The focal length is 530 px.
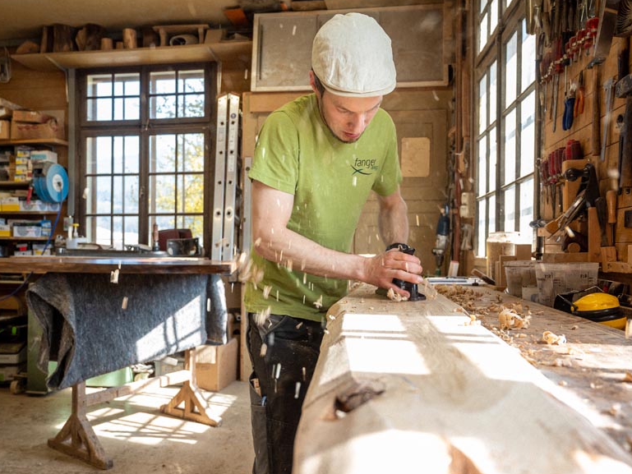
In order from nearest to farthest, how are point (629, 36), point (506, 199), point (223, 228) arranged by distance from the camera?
point (629, 36)
point (506, 199)
point (223, 228)

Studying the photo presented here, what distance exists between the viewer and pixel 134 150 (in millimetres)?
5936

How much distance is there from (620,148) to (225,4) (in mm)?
4595

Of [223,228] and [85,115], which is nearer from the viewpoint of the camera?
[223,228]

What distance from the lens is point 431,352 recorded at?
793 millimetres

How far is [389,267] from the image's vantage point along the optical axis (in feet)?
4.49

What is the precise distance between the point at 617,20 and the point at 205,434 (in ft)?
10.0

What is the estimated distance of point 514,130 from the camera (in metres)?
3.25

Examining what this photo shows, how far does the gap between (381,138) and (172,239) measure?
145 inches

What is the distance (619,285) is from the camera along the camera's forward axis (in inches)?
59.1

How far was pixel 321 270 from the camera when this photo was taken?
56.5 inches

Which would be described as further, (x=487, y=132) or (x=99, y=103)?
(x=99, y=103)

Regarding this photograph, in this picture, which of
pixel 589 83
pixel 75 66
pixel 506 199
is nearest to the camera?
pixel 589 83

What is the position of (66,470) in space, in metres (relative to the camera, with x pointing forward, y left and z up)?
(2.87, 1.33, -1.24)

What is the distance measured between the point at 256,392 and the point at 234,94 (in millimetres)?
3949

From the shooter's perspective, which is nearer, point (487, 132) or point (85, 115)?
point (487, 132)

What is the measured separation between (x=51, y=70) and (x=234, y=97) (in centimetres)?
266

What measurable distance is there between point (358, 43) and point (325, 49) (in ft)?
0.29

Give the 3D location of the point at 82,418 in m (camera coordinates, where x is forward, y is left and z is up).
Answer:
(3.03, 1.32, -1.03)

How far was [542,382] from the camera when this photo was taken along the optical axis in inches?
25.4

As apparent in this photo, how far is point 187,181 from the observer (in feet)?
19.1

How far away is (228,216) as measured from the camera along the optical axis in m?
4.96

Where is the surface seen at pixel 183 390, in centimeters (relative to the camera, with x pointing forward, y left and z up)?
(368, 91, -106)
